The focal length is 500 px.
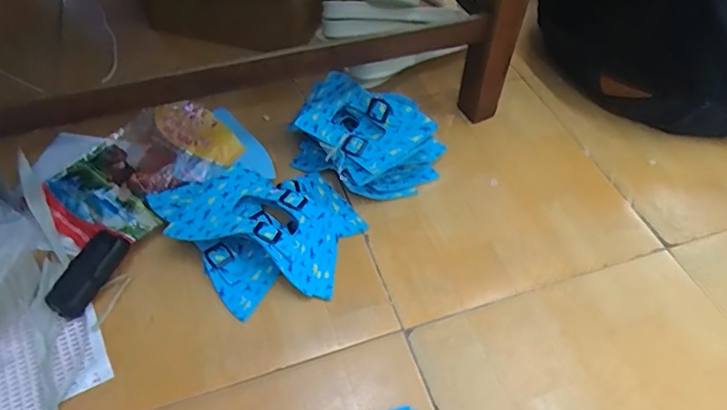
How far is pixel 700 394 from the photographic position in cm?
57.8

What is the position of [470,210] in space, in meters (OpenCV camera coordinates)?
(0.156, 0.009, 0.737)

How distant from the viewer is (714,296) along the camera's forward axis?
658 mm

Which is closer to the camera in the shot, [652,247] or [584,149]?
[652,247]

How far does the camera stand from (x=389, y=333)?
2.005 ft

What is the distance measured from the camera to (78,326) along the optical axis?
0.596 metres

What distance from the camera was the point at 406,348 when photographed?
0.602 metres

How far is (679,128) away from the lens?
0.819m

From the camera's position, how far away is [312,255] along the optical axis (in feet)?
2.156

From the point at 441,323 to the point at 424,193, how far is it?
21.1cm

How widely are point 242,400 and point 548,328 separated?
0.375 m

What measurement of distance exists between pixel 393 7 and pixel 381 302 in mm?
515

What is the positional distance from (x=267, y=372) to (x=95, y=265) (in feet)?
0.824

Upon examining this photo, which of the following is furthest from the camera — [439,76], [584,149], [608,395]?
[439,76]

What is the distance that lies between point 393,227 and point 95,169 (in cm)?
43.4

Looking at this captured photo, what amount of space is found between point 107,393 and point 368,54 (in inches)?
20.69

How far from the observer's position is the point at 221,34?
34.71 inches

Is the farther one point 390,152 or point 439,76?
point 439,76

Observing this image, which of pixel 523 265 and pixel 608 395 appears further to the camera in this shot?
pixel 523 265

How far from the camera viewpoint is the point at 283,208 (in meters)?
0.670

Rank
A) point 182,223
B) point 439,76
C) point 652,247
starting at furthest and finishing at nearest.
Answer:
point 439,76 → point 652,247 → point 182,223

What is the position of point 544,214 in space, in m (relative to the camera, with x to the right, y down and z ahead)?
(0.266, 0.014, 0.742)

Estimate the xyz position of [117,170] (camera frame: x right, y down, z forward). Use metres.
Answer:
(-0.343, -0.048, 0.703)
